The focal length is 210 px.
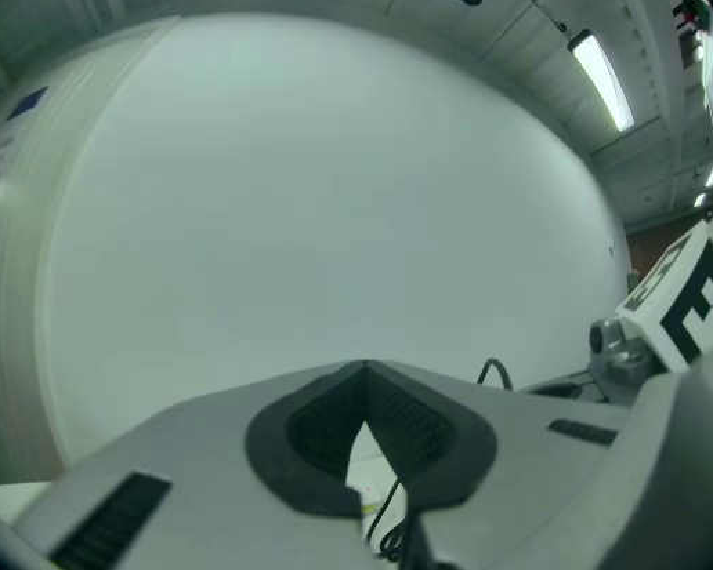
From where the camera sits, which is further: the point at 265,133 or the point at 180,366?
the point at 265,133

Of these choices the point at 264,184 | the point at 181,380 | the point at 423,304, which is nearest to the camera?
the point at 181,380

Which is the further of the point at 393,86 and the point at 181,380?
the point at 393,86

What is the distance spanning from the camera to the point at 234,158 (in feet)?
0.924

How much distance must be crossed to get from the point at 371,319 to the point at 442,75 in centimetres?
91.5

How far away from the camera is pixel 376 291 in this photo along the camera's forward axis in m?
0.347

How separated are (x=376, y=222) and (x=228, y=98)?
39.8 centimetres

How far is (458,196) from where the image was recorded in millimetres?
440

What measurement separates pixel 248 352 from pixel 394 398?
252 mm

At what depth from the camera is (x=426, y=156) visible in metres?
0.424

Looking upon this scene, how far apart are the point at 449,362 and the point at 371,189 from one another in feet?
1.207

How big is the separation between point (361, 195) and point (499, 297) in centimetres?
40.1

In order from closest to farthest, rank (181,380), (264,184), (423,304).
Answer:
(181,380) < (264,184) < (423,304)

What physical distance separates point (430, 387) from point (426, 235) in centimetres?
36.1

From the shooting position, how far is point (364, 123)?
0.378 meters

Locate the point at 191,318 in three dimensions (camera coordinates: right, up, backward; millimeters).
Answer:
(-225, -51, -245)

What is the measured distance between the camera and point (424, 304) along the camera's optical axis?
377 mm

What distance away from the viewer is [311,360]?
301 millimetres

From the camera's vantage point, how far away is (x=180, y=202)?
24.7cm

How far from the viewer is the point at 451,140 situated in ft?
1.529

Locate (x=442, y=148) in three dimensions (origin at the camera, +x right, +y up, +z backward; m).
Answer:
(0.226, 0.352, -0.448)

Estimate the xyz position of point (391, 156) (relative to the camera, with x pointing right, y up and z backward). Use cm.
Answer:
(7.5, 27.3, -39.0)

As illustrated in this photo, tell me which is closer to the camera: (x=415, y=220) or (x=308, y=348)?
(x=308, y=348)
